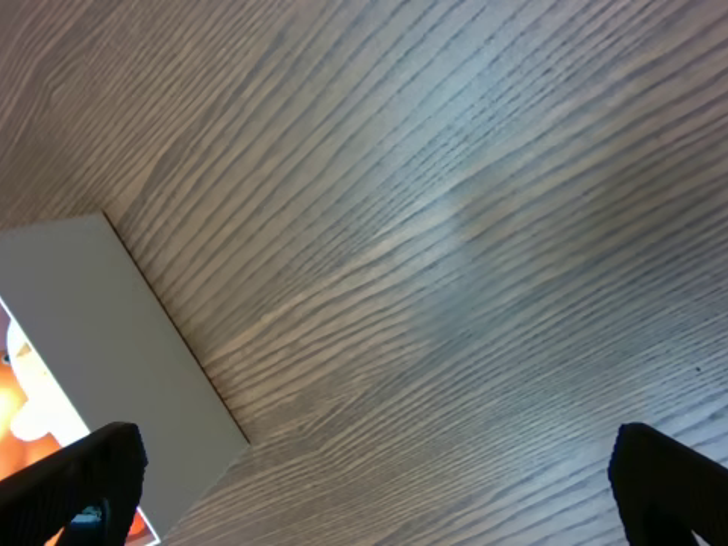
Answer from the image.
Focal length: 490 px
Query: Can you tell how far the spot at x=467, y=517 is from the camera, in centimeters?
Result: around 30.5 centimeters
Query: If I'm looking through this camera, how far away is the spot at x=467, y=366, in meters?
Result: around 0.279 meters
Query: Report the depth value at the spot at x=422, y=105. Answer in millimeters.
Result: around 251 millimeters
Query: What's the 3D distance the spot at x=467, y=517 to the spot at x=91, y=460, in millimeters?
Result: around 278 millimeters
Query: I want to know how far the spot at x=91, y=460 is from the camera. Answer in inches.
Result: around 3.2 inches
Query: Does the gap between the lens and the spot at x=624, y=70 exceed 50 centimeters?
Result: no
